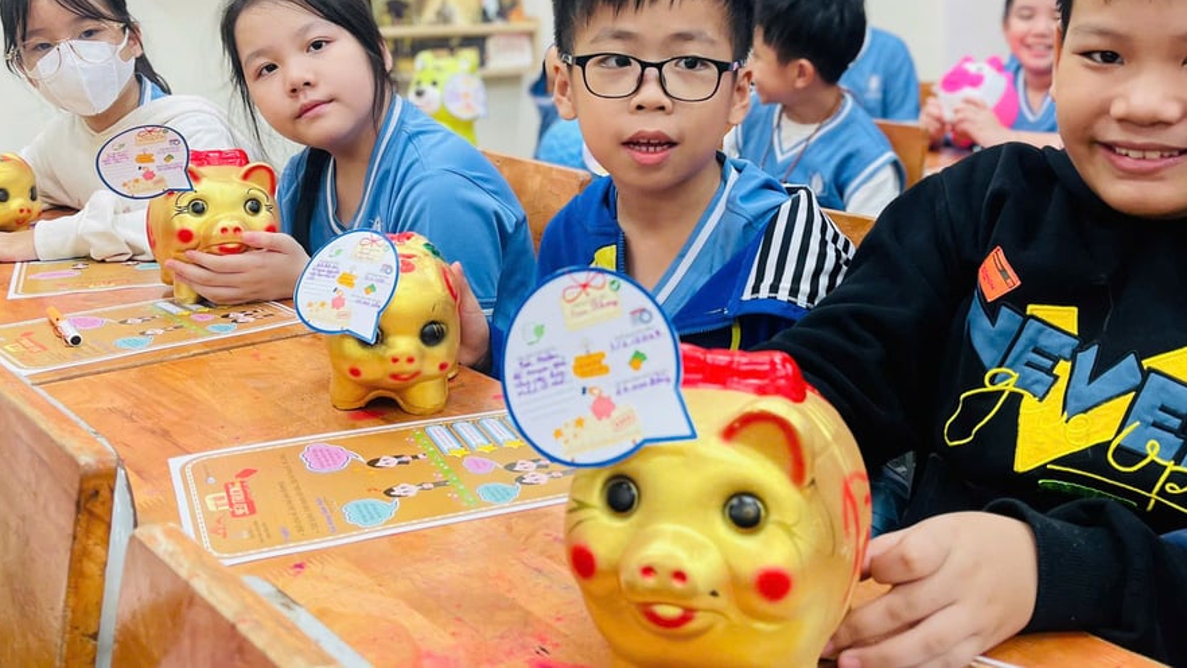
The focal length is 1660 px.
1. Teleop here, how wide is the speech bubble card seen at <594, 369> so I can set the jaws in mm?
103
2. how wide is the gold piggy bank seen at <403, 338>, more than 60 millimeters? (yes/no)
Yes
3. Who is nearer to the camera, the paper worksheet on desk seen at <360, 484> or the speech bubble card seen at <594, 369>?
speech bubble card
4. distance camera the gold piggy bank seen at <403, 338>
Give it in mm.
1267
